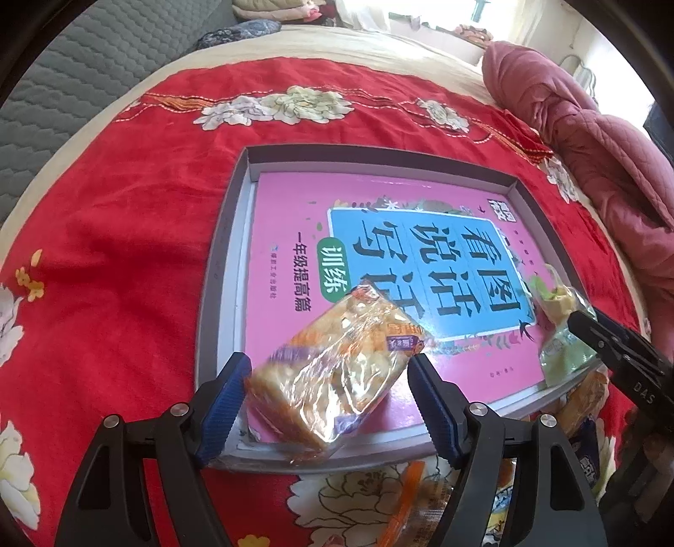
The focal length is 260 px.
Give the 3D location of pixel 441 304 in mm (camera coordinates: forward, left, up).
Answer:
(165, -74, -11)

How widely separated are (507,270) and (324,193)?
0.569 ft

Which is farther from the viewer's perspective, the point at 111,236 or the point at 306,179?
the point at 306,179

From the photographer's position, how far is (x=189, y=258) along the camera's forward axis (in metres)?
0.15

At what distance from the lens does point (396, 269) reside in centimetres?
17.5

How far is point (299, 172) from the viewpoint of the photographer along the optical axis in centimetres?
21.3

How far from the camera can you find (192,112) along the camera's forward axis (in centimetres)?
26.0

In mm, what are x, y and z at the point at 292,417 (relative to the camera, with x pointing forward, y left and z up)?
(89, 15, -49)

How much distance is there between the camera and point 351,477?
0.358 feet

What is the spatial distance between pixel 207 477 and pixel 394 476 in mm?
97

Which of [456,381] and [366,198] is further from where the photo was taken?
[366,198]

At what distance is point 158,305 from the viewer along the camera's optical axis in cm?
14.0

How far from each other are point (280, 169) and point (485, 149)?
307mm

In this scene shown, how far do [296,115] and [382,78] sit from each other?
264 mm

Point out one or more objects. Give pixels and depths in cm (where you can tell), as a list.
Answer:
- pink book (286, 294): 15.7 cm
- yellow snack (560, 349)
- shallow grey tray (223, 252): 14.6 cm

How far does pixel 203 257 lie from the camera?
154 mm

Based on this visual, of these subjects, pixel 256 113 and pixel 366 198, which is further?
pixel 256 113

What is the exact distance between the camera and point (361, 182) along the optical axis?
21.7 centimetres
